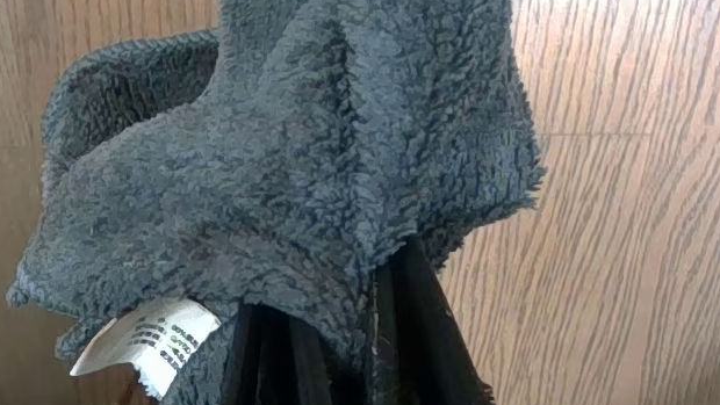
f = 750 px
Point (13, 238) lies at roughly 0.471 metres from the camera.
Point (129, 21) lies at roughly 0.424 metres from the camera.
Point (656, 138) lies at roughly 0.481 metres from the camera.
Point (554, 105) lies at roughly 0.464 metres from the camera.
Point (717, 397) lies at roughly 0.563 metres from the camera.
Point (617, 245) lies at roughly 0.506 metres from the camera.
